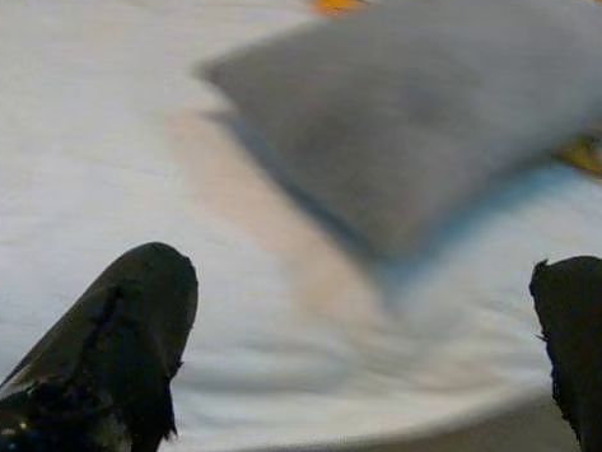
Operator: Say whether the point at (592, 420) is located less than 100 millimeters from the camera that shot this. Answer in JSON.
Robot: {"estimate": true}
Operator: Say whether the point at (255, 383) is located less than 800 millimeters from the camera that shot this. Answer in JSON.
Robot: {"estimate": true}
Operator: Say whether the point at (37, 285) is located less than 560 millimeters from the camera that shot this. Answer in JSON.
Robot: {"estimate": true}
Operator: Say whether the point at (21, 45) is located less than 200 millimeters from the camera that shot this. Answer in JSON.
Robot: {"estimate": false}
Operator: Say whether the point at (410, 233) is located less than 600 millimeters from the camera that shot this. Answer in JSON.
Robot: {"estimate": true}
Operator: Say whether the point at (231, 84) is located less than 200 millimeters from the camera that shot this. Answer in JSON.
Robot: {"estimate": false}
